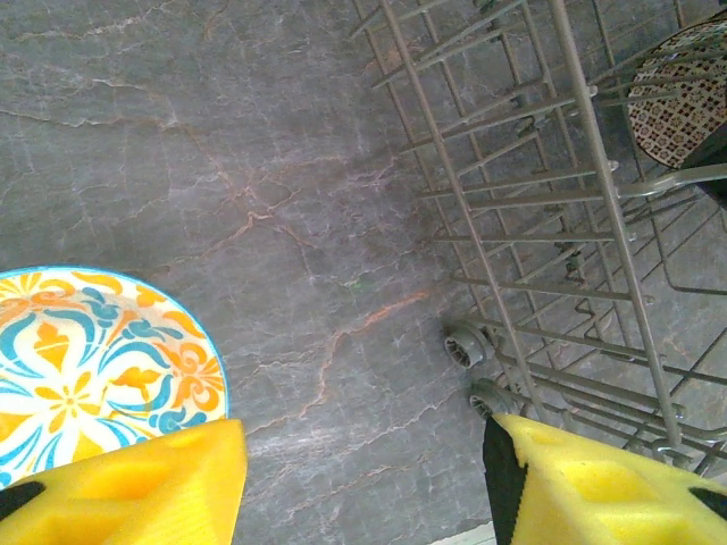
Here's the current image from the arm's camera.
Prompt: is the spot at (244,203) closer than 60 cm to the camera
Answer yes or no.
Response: Yes.

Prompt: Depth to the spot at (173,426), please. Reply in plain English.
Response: Maybe 21.0 cm.

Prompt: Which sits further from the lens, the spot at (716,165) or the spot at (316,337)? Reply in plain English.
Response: The spot at (316,337), I'd say.

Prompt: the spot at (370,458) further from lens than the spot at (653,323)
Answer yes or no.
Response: No.

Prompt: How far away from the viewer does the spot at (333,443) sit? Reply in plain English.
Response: I'd estimate 29.6 cm.

